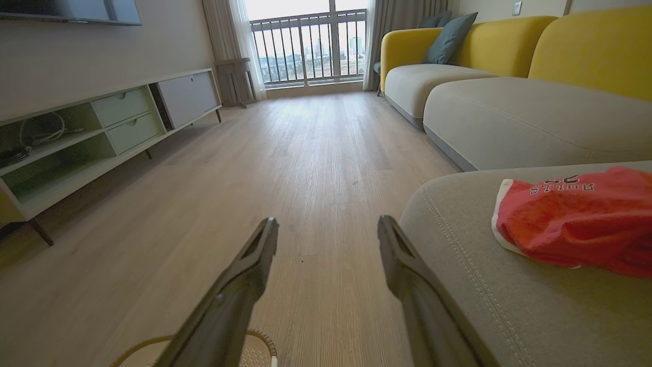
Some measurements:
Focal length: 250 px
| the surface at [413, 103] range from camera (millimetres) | 1705 |
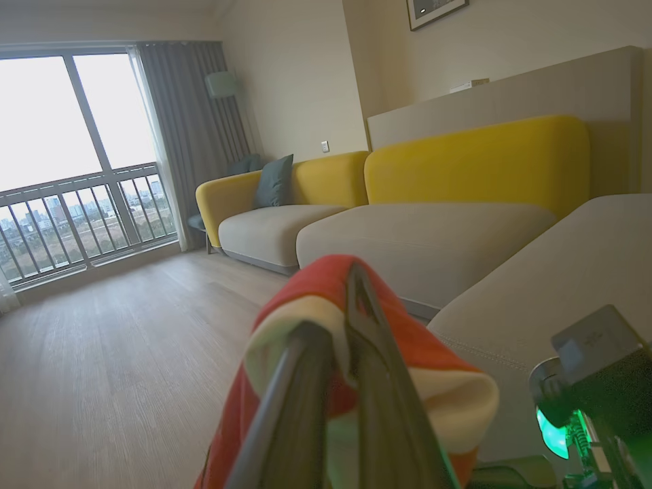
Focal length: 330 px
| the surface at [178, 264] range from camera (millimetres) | 3114 |
